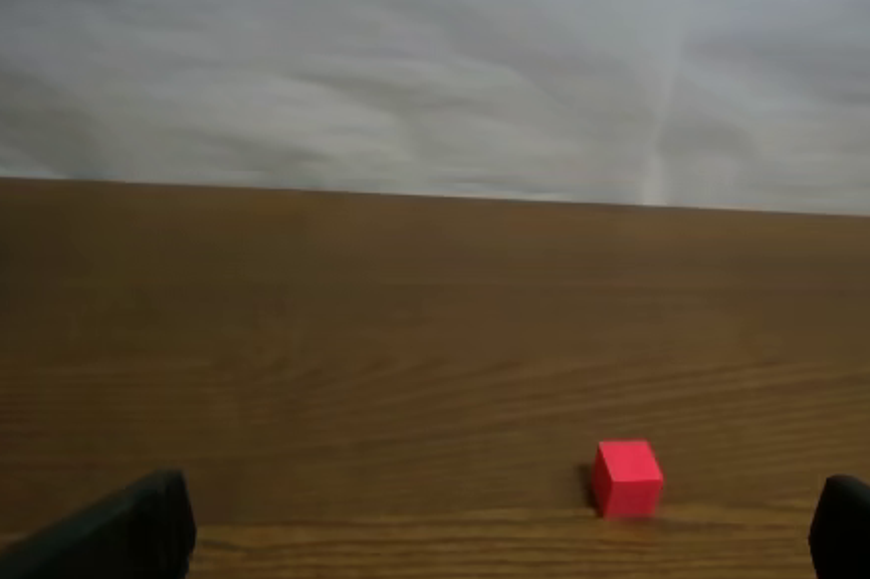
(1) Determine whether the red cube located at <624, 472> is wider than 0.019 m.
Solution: Yes.
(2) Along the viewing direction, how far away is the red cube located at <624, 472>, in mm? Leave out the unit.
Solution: 314
